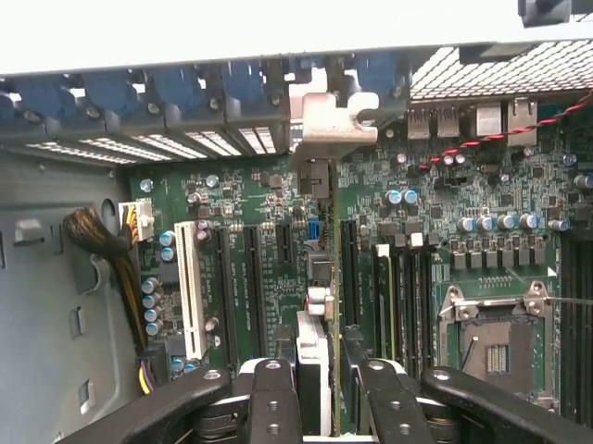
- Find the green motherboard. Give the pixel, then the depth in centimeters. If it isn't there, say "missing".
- [463, 184], 23 centimeters
